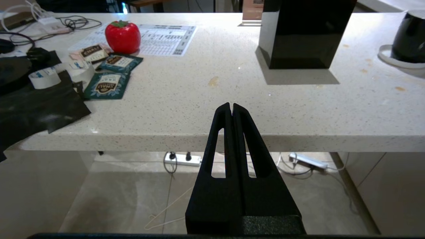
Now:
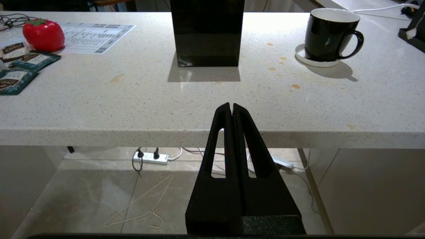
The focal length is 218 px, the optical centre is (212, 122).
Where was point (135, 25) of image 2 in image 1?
[197, 26]
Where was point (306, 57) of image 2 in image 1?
[394, 58]
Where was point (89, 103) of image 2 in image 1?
[201, 107]
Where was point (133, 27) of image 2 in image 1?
[196, 28]
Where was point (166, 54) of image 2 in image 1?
[248, 56]
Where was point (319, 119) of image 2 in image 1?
out of view
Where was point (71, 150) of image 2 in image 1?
[101, 153]
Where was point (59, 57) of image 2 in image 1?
[141, 59]
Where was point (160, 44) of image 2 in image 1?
[235, 46]
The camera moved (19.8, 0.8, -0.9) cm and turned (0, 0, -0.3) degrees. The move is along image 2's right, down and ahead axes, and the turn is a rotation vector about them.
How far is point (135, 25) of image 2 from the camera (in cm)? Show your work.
Match in image 1: (197, 26)
Lens distortion: small
Without the rotation = (197, 26) rotated by (0, 0, 0.3) degrees = (198, 26)
Disparity in x = 198 - 135 = 63 px
Pixels from centre = 198 - 212 = -14 px
Depth = (focal length * move right - pixels from centre * move ahead) / disparity = (218 * 19.8 - (-14) * (-0.9)) / 63 = (4316.4 - 12.6) / 63 = 4303.8 / 63 = 68.3 cm
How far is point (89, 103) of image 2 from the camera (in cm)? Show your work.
Match in image 1: (201, 107)
Lens distortion: small
Without the rotation = (201, 107) rotated by (0, 0, 0.3) degrees = (201, 107)
Disparity in x = 201 - 89 = 112 px
Pixels from centre = 201 - 212 = -11 px
Depth = (focal length * move right - pixels from centre * move ahead) / disparity = (218 * 19.8 - (-11) * (-0.9)) / 112 = (4316.4 - 9.9) / 112 = 4306.5 / 112 = 38.5 cm
